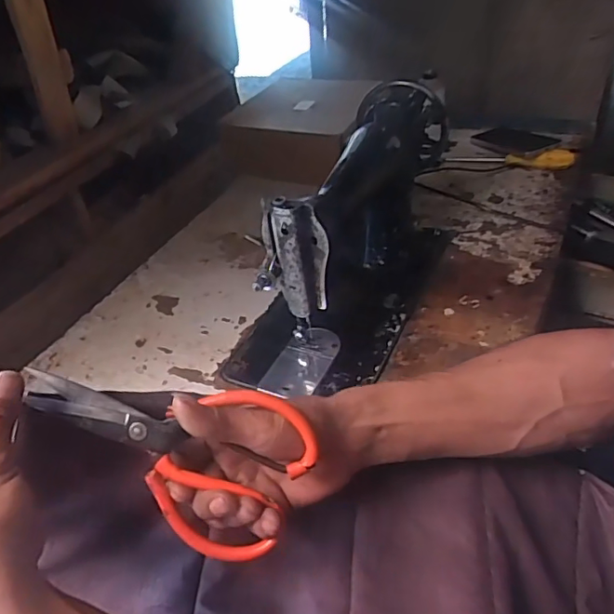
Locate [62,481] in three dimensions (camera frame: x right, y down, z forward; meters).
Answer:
(-0.175, 0.125, 0.376)

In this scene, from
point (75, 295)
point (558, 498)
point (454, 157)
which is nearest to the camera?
point (558, 498)

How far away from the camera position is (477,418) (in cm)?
39.8

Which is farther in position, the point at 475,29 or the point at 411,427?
the point at 475,29

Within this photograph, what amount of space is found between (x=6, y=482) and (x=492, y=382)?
335 mm

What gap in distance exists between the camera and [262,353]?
2.097 feet

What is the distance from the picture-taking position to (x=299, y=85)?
3.558ft

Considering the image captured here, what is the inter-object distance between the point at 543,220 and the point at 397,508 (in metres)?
0.55

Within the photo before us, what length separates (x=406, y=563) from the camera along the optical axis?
0.39 meters

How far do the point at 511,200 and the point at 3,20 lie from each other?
2.689 feet

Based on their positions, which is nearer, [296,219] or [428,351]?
[296,219]

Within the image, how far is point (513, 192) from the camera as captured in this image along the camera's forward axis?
860 mm

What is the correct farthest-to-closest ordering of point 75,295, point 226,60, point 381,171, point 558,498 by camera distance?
point 226,60 > point 75,295 > point 381,171 > point 558,498

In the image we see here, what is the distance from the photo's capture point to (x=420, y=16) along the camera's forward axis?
3.606 feet

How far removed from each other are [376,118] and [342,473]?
479 mm

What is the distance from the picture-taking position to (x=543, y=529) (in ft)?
1.41

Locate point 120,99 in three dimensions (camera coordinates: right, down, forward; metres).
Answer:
(-0.333, -0.371, 0.936)

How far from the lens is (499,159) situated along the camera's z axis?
92.9cm

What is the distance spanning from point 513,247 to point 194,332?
1.498ft

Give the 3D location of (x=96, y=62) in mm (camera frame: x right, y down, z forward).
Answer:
(-388, -450, 967)

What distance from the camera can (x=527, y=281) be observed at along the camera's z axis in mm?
682

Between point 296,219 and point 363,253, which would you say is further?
point 363,253

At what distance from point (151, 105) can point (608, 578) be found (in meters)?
0.97
